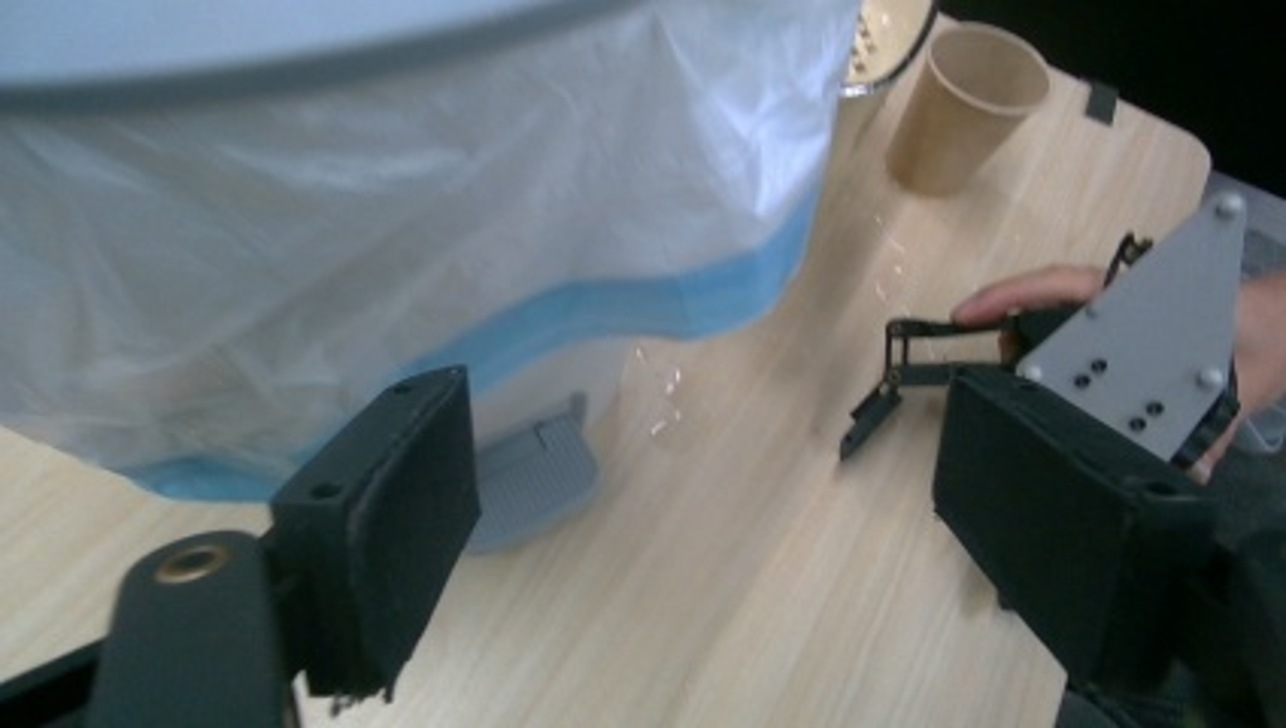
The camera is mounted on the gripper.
Operator: Relative to the photo, should the grey foot pedal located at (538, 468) be pushed down or up so it arrives at the beige paper cup?
[a] up
[b] down
Robot: a
Operator: Is the beige paper cup narrow enough to fit between fingers with a 3 centimeters opening?
[a] Yes
[b] No
Robot: b
Operator: In the frame, is the grey foot pedal to the right or to the left of the beige paper cup?
[a] right
[b] left
Robot: b
